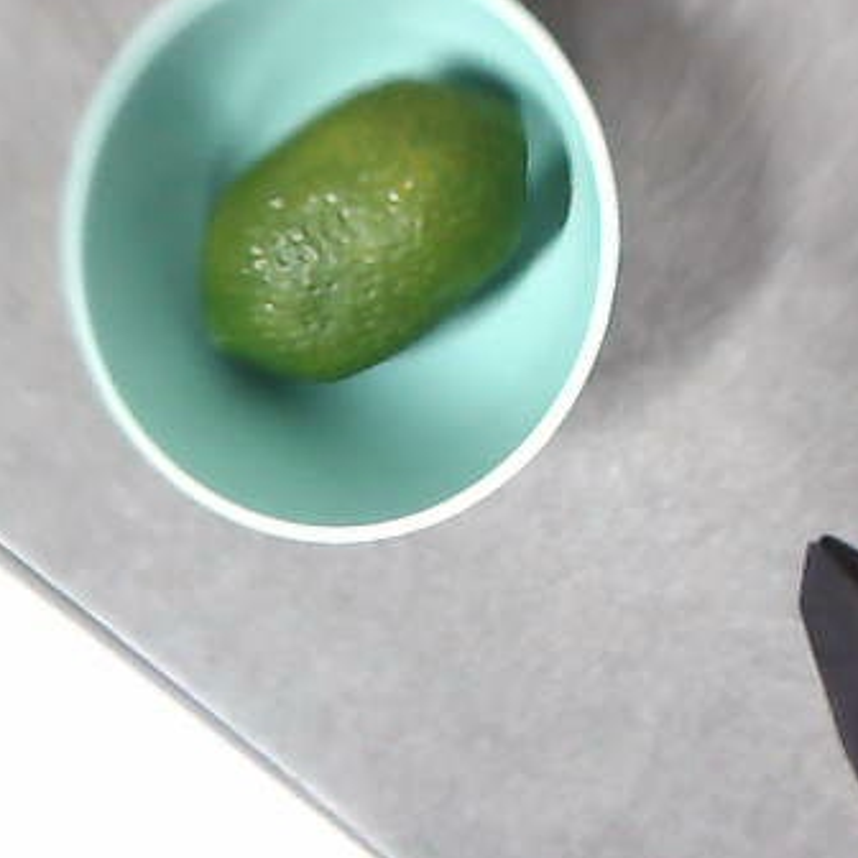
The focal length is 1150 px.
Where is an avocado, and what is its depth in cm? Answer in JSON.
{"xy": [366, 225], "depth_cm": 23.8}
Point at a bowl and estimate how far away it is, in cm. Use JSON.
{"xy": [90, 200], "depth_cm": 26.4}
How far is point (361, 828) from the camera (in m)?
0.29
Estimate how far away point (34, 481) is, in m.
0.33
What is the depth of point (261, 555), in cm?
30.0
